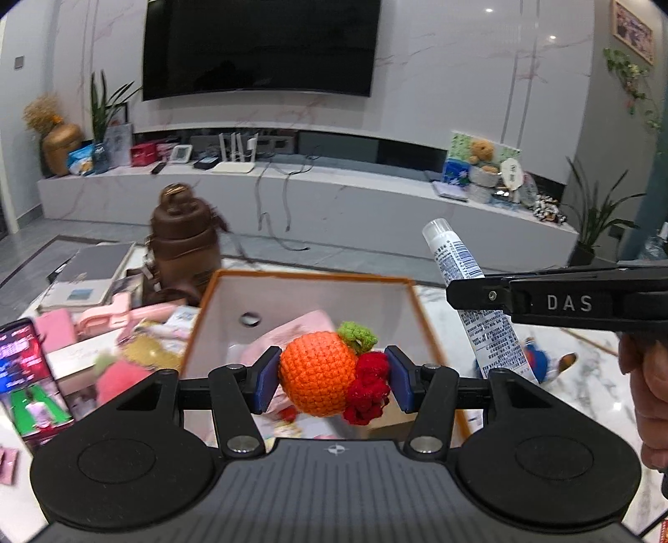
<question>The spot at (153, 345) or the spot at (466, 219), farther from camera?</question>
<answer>the spot at (466, 219)</answer>
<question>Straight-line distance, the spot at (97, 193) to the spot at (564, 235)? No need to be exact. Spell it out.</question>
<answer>two hundred sixty-three centimetres</answer>
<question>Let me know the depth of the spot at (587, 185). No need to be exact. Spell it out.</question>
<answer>one hundred thirty centimetres</answer>
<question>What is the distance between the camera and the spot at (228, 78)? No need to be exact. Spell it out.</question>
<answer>one hundred twenty-one centimetres</answer>
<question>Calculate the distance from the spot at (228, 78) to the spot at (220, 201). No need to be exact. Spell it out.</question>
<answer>sixty-two centimetres</answer>
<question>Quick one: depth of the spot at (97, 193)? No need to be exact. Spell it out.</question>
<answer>one hundred forty-one centimetres</answer>
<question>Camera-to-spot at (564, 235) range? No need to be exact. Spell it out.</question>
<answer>one hundred twenty-nine centimetres</answer>
